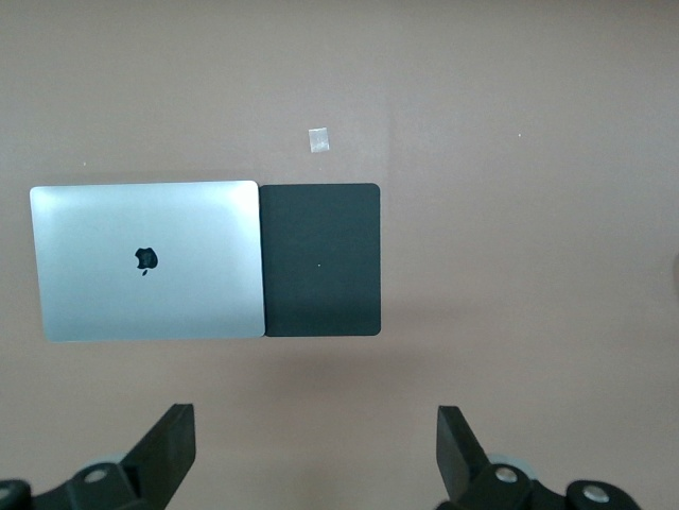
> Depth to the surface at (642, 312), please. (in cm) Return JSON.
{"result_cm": 56.2}
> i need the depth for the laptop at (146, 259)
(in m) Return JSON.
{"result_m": 0.529}
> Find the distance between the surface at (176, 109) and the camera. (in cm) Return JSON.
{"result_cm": 52.3}
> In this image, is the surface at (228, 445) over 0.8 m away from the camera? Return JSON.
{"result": false}
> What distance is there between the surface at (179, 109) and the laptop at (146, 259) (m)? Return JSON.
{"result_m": 0.197}
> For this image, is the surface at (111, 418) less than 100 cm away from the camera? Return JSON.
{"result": true}
